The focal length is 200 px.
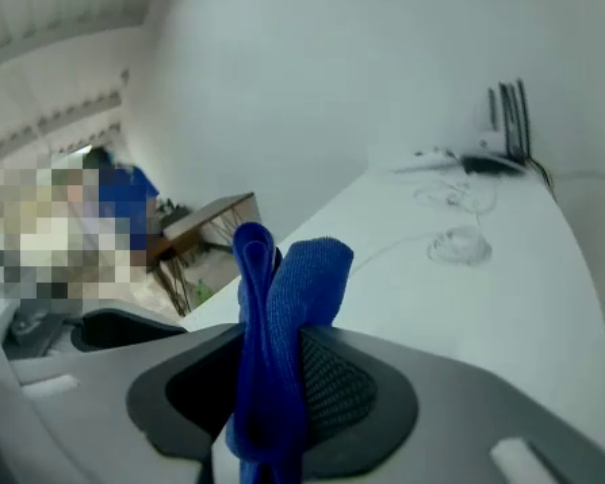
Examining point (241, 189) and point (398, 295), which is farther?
point (241, 189)

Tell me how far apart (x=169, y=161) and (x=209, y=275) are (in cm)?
141.4

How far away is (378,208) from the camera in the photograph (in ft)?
1.687

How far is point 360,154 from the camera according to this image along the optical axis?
0.884m

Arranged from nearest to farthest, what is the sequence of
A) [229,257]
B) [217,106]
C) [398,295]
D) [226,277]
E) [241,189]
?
[398,295] < [217,106] < [241,189] < [226,277] < [229,257]

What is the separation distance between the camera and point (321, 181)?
109.6cm

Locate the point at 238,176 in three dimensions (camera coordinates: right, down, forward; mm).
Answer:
(-482, -501, 1461)

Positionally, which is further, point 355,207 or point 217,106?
point 217,106

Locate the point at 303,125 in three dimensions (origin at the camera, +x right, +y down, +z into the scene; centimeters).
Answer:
(1.6, -59.1, 94.2)

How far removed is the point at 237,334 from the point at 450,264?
12.51 inches

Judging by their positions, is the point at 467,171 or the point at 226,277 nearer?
the point at 467,171

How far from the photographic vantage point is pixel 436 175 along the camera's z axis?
1.820 feet

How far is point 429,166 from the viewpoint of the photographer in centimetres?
60.7

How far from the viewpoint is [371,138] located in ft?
2.661

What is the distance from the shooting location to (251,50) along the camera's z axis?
799 mm

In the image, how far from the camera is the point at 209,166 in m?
1.604

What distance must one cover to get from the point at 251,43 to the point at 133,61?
201.6 cm

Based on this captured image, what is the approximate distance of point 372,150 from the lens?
84.3 centimetres

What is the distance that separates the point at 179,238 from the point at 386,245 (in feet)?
4.091

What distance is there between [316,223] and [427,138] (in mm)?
585

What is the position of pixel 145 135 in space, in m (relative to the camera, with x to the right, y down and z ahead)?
(-2.060, -1.395, 2.036)

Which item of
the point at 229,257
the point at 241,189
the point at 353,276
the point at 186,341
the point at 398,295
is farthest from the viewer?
the point at 229,257

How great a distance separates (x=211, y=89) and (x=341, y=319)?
1.553m
